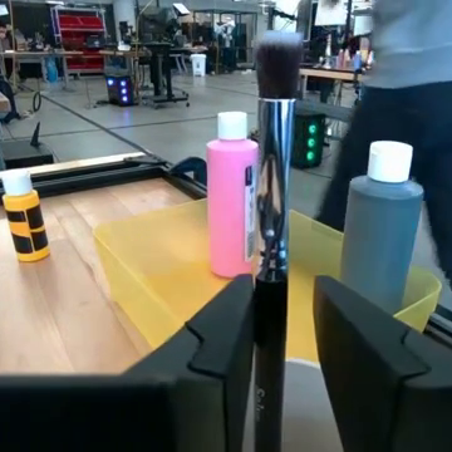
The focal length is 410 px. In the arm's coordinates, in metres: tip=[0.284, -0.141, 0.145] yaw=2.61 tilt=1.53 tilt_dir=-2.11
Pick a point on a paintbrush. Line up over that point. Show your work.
Paintbrush: at (278, 48)
Spot straight below the gripper: (288, 292)
Offset right in the image ≈ -0.005 m
Offset up in the image ≈ -0.004 m
Image right, in the arm's axes = (cos(yaw), sin(yaw)) = (cos(2.61), sin(2.61)) = (-0.862, 0.507)
Image up, in the arm's axes = (-sin(yaw), cos(yaw)) = (-0.507, -0.862)
Move = offset right × image right + offset up × image up = -0.005 × (-0.862, 0.507) + (-0.004) × (-0.507, -0.862) = (0.006, 0.001) m
Goal = tip + move = (0.284, -0.141) + (0.006, 0.001) = (0.290, -0.140) m
Length of the move = √(0.006² + 0.001²) = 0.006 m
Lined up before moving (within 0.02 m)? 0.006 < 0.02, so yes
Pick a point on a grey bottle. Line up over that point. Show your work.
Grey bottle: at (383, 209)
Spot straight below the gripper: (288, 292)
Offset right in the image ≈ 0.062 m
Offset up in the image ≈ 0.112 m
Image right, in the arm's axes = (cos(yaw), sin(yaw)) = (cos(2.61), sin(2.61)) = (-0.862, 0.507)
Image up, in the arm's axes = (-sin(yaw), cos(yaw)) = (-0.507, -0.862)
Move = offset right × image right + offset up × image up = 0.062 × (-0.862, 0.507) + 0.112 × (-0.507, -0.862) = (-0.110, -0.065) m
Goal = tip + move = (0.284, -0.141) + (-0.110, -0.065) = (0.174, -0.206) m
Length of the move = √((-0.110)² + (-0.065)²) = 0.128 m
Lined up before moving (within 0.02 m)? 0.128 ≥ 0.02, so no
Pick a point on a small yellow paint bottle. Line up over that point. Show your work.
Small yellow paint bottle: at (20, 199)
Spot straight below the gripper: (288, 292)
Offset right in the image ≈ -0.249 m
Offset up in the image ≈ 0.305 m
Image right, in the arm's axes = (cos(yaw), sin(yaw)) = (cos(2.61), sin(2.61)) = (-0.862, 0.507)
Image up, in the arm's axes = (-sin(yaw), cos(yaw)) = (-0.507, -0.862)
Move = offset right × image right + offset up × image up = -0.249 × (-0.862, 0.507) + 0.305 × (-0.507, -0.862) = (0.060, -0.389) m
Goal = tip + move = (0.284, -0.141) + (0.060, -0.389) = (0.344, -0.530) m
Length of the move = √(0.060² + (-0.389)²) = 0.394 m
Lined up before moving (within 0.02 m)? 0.394 ≥ 0.02, so no
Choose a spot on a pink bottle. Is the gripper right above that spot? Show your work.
Pink bottle: at (232, 151)
Spot straight below the gripper: (288, 292)
Offset right in the image ≈ -0.025 m
Offset up in the image ≈ 0.249 m
Image right, in the arm's axes = (cos(yaw), sin(yaw)) = (cos(2.61), sin(2.61)) = (-0.862, 0.507)
Image up, in the arm's axes = (-sin(yaw), cos(yaw)) = (-0.507, -0.862)
Move = offset right × image right + offset up × image up = -0.025 × (-0.862, 0.507) + 0.249 × (-0.507, -0.862) = (-0.105, -0.227) m
Goal = tip + move = (0.284, -0.141) + (-0.105, -0.227) = (0.179, -0.368) m
Length of the move = √((-0.105)² + (-0.227)²) = 0.250 m
Lined up (within 0.02 m)? 0.250 ≥ 0.02, so no
